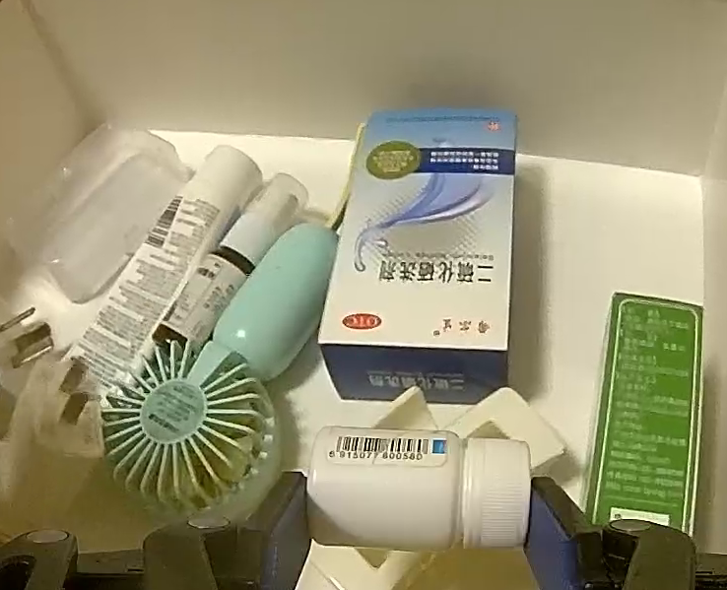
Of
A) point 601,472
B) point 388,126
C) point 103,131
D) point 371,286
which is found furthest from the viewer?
point 103,131

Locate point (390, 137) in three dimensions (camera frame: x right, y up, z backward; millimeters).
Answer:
(11, 65, -300)

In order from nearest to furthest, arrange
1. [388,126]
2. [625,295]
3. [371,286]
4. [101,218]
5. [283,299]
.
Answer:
[625,295]
[371,286]
[283,299]
[388,126]
[101,218]

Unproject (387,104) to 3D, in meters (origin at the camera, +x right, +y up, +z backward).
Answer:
(0.010, 0.087, -0.332)

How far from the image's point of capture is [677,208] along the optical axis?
1.003ft

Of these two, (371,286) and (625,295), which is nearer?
(625,295)

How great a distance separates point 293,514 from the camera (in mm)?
124

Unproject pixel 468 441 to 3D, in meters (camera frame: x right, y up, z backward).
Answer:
(0.020, -0.029, -0.141)

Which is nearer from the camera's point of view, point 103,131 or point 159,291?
point 159,291

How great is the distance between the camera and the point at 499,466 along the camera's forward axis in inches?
5.28

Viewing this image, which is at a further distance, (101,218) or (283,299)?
(101,218)

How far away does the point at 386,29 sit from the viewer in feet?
0.974

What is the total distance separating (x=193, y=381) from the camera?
0.253 metres

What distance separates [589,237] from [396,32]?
0.393 feet

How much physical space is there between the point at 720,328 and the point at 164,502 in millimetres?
205

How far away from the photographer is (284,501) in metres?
0.125

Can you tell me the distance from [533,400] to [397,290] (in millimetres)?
66

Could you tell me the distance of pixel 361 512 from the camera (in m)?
0.134

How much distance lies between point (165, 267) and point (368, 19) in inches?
5.38

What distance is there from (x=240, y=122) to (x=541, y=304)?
0.181 metres

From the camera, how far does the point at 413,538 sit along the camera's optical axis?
5.26 inches

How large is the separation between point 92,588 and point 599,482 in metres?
0.144

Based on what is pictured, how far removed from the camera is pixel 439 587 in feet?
0.754
